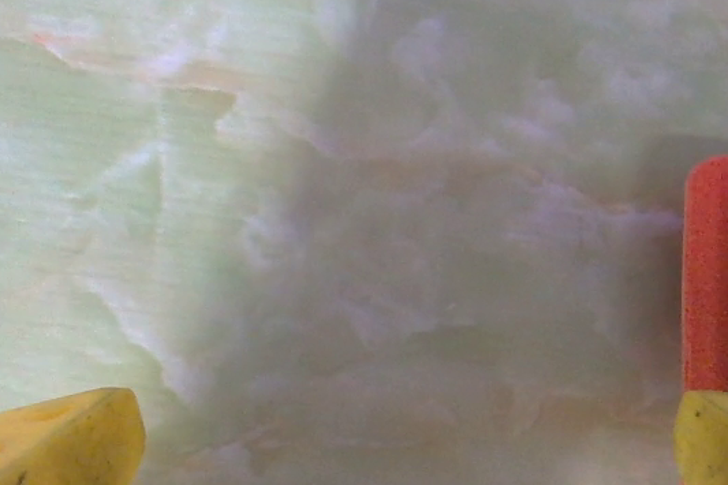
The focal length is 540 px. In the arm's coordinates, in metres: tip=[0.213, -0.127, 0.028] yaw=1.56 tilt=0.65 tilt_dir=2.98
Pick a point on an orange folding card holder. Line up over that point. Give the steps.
Orange folding card holder: pixel (710, 243)
Going straight down, the gripper lands at: (397, 369)
Offset right in the picture ≈ 0.059 m
Offset up in the picture ≈ 0.027 m
Picture right, in the arm's axes = (cos(yaw), sin(yaw)) = (cos(1.56), sin(1.56)) = (0.011, 1.000)
Picture up, in the arm's axes = (-sin(yaw), cos(yaw)) = (-1.000, 0.011)
Move = offset right × picture right + offset up × picture up = 0.059 × (0.011, 1.000) + 0.027 × (-1.000, 0.011) = (-0.026, 0.059) m
Target = tip + move = (0.213, -0.127) + (-0.026, 0.059) = (0.187, -0.068) m
Distance to move = √((-0.026)² + 0.059²) = 0.064 m
Lined up before moving (within 0.02 m)? 0.064 ≥ 0.02, so no
